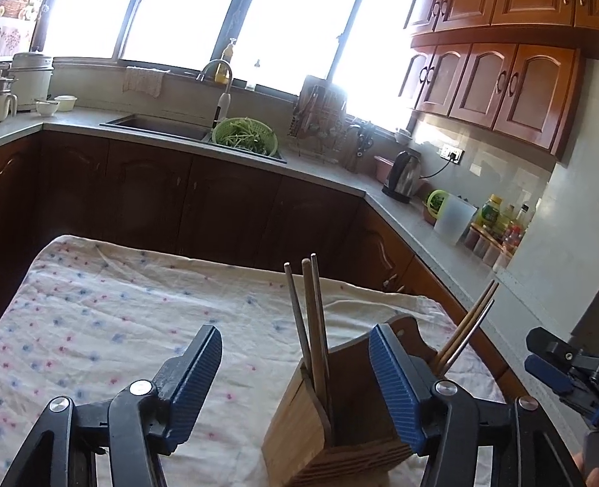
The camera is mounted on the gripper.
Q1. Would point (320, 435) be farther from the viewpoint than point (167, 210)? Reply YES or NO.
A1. NO

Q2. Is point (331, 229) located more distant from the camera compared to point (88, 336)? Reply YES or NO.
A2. YES

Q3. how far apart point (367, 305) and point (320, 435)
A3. 15.6in

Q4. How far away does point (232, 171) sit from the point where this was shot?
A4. 44.3in

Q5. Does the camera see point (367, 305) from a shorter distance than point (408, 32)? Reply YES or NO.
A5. YES

